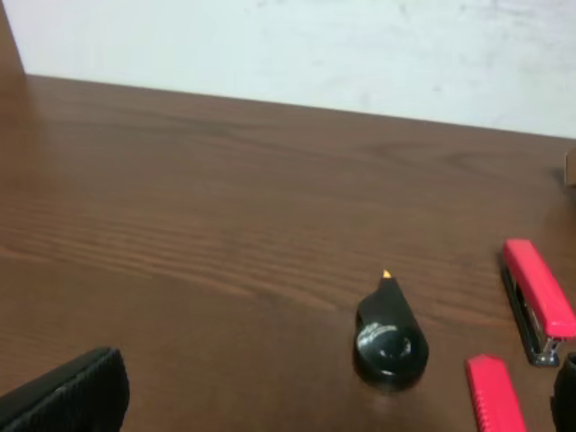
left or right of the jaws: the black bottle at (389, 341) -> right
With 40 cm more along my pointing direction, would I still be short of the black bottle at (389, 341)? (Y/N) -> N.
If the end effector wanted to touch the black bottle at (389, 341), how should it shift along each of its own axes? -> Right: 3.2 cm / down: 12.0 cm / forward: 14.5 cm.
